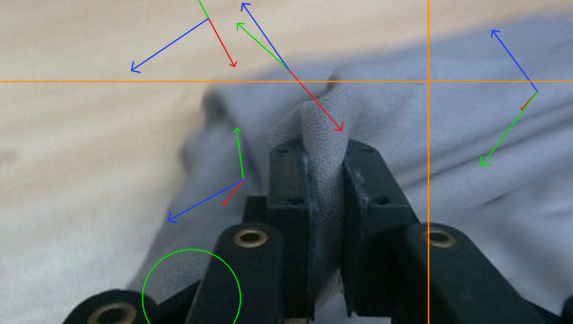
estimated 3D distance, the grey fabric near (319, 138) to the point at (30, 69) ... 0.151 metres
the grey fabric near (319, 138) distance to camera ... 0.100 metres
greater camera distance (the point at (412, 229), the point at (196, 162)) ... the point at (196, 162)
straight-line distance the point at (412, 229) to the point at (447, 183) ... 0.087 metres
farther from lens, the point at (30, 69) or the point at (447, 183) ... the point at (30, 69)
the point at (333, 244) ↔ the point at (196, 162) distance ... 0.080 metres
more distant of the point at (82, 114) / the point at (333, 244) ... the point at (82, 114)
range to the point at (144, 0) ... 0.211 metres
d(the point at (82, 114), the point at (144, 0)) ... 0.077 metres
